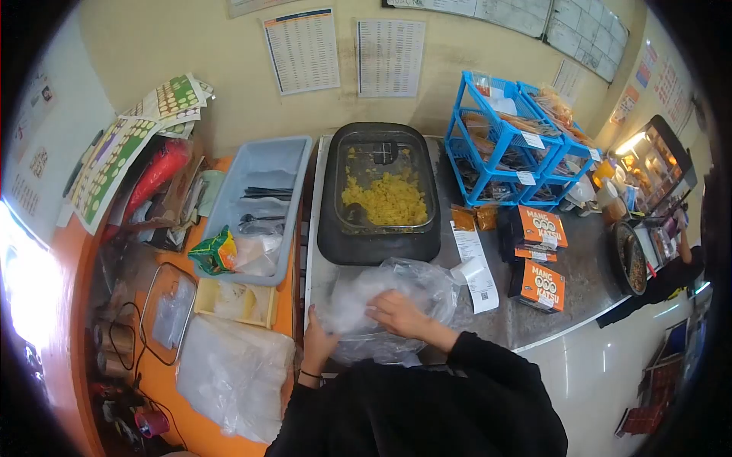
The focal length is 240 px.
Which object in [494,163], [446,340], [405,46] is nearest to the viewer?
[446,340]

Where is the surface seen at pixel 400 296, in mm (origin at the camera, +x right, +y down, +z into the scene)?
(69, 121, 395)

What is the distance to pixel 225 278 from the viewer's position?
0.515 m

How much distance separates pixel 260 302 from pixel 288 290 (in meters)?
0.082

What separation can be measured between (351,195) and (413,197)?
0.177 m

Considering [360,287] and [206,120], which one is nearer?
[360,287]

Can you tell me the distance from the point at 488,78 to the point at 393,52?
30.8cm

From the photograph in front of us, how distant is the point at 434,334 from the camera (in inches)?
14.40

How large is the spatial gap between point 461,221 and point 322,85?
0.628 m

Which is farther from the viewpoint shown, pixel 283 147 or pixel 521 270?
pixel 283 147

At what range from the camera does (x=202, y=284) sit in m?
0.503

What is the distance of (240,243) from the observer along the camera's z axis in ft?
1.983

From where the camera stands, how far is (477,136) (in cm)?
59.2

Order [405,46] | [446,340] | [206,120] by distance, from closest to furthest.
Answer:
[446,340] → [405,46] → [206,120]

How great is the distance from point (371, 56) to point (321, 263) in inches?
25.62

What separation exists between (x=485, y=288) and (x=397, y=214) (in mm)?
315

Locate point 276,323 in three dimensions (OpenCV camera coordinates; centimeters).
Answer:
(-21.1, 24.2, 53.1)

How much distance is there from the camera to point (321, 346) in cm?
41.0

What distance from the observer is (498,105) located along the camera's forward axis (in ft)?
1.655

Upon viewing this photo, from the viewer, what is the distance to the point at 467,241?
62.3 cm

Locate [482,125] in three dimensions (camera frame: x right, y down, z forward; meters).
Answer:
(0.356, -0.296, 0.579)

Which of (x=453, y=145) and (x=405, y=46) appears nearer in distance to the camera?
(x=405, y=46)

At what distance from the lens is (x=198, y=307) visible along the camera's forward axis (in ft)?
1.579
